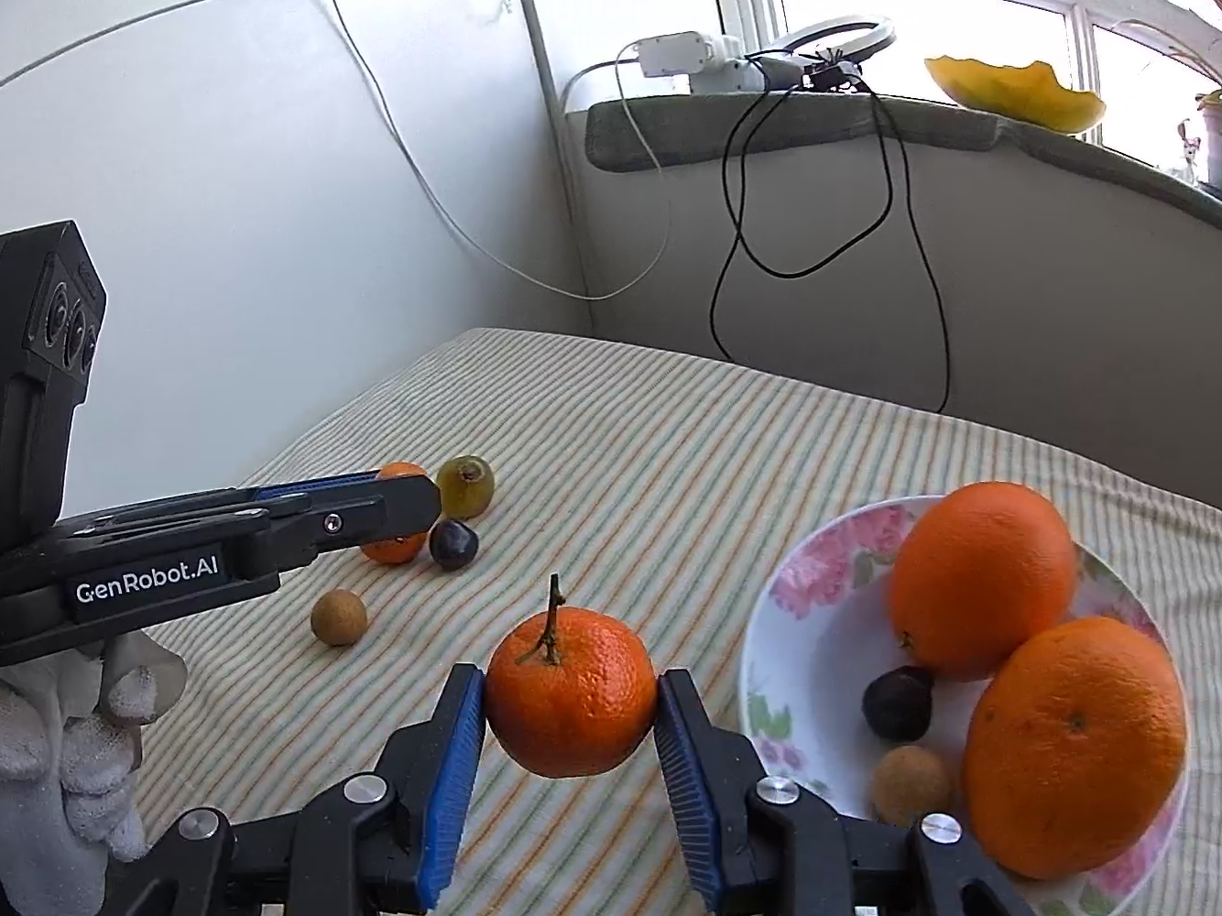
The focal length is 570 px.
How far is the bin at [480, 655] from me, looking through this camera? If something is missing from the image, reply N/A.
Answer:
N/A
At which pixel can you see a floral plate, and how far away, in millimeters? If something is missing from the image, reply N/A.
Answer:
[799, 594], 185 millimetres
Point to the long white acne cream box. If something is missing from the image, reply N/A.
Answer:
N/A
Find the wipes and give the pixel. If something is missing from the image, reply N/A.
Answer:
N/A
Locate the stemmed tangerine with one point. If something is missing from the image, reply N/A.
Answer:
[570, 703]
what is distance of the small brown fruit at [911, 781] to the camera
If something is missing from the image, reply N/A.
Answer:
126 millimetres
Locate a dark plum and estimate the distance from the camera (millimeters). If something is missing from the image, reply N/A.
Answer:
[897, 703], 150 millimetres
